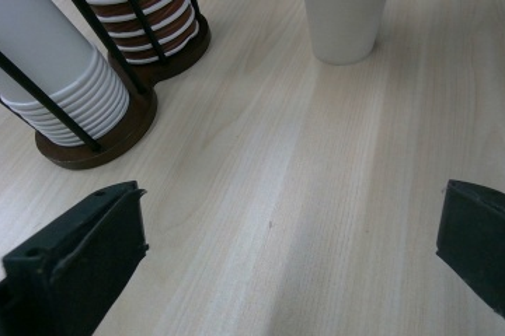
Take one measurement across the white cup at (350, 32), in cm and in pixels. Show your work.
Real span ~ 5.3 cm
Endpoints: (310, 32), (378, 32)
Apparent span = 378 - 310 = 68 px
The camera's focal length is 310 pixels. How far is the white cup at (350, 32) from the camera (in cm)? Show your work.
Distance from the camera = focal length * real span / apparent span = 310 * 5.3 / 68 = 24.2 cm
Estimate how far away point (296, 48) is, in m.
0.282
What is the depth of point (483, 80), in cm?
22.7
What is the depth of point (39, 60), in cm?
18.9
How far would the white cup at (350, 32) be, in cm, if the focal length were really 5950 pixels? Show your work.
Distance from the camera = focal length * real span / apparent span = 5950 * 5.3 / 68 = 463.8 cm
